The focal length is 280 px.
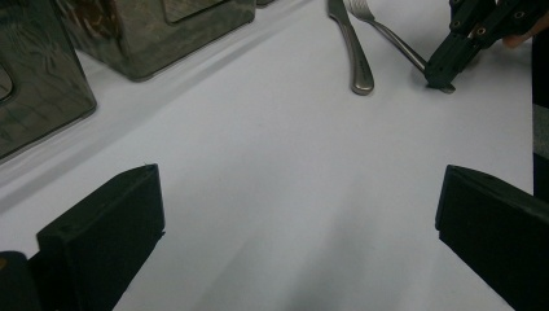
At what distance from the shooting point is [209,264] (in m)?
0.128

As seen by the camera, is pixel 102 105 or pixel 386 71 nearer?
pixel 102 105

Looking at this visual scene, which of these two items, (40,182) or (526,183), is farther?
(526,183)

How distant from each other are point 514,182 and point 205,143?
0.659 feet

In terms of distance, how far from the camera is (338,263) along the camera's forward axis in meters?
0.135

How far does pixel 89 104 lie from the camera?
6.94 inches

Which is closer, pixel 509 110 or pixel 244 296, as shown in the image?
pixel 244 296

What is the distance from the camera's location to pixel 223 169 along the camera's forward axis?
0.538 feet

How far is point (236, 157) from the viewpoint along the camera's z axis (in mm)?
170

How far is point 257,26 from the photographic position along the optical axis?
0.279m

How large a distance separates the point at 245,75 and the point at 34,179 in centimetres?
15.1

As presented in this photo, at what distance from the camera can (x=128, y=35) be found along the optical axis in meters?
0.180

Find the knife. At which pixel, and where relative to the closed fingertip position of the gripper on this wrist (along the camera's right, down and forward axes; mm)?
[352, 53], offset (62, -99, 143)

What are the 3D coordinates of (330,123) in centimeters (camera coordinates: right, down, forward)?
(4.1, -2.2, 19.8)

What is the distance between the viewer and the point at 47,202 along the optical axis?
0.139m

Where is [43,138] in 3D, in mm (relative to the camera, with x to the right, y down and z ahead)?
(-134, -10, 162)

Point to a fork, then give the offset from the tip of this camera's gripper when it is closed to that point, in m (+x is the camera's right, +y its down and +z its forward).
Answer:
[387,31], offset (0.110, -0.137, 0.182)

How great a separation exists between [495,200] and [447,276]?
0.295ft
